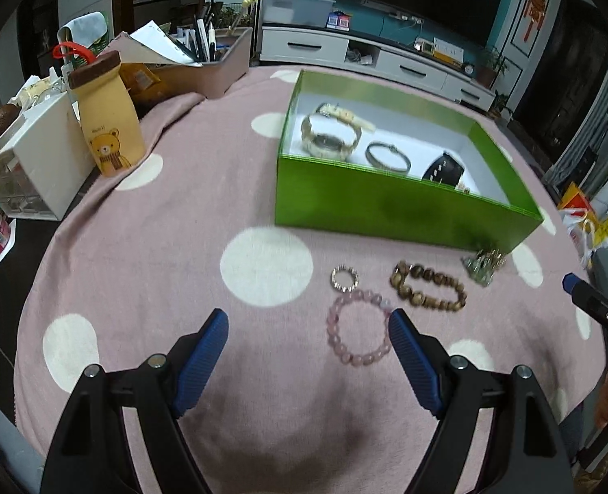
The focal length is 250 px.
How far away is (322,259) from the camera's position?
0.656ft

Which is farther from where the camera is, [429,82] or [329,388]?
[429,82]

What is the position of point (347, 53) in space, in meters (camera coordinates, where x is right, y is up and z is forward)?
(0.311, 1.410, 1.401)

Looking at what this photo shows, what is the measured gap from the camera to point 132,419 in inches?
4.32

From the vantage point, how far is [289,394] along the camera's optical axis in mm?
141

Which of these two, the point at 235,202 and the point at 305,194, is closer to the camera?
the point at 305,194

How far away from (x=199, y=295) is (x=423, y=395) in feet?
0.51

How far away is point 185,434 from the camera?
0.375ft

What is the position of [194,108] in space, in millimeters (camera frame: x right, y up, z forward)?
(-168, 210, 312)

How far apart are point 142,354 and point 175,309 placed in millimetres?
44

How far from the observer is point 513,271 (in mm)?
221

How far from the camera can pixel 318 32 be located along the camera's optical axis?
1.22 meters

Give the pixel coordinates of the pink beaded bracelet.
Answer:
[358,327]

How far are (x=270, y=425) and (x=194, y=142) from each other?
0.30m

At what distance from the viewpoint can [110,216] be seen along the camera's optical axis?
0.634 ft

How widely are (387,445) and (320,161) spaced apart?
0.656 ft

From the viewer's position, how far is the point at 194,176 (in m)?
0.23
